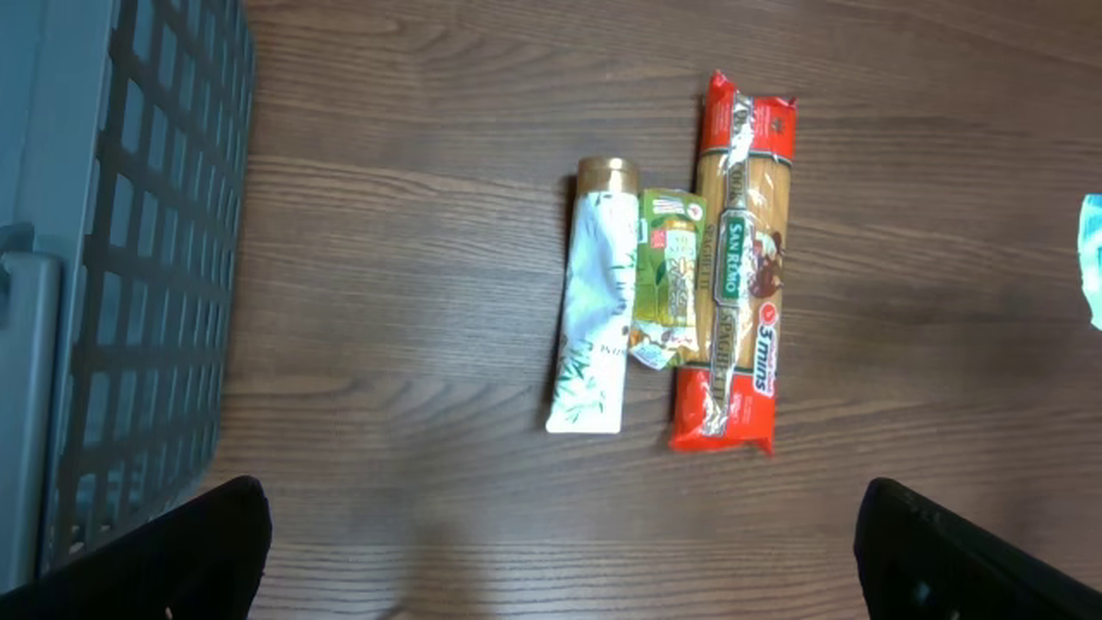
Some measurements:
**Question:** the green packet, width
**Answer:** 4 cm

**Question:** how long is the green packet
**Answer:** 14 cm

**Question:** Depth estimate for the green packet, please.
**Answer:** 43 cm

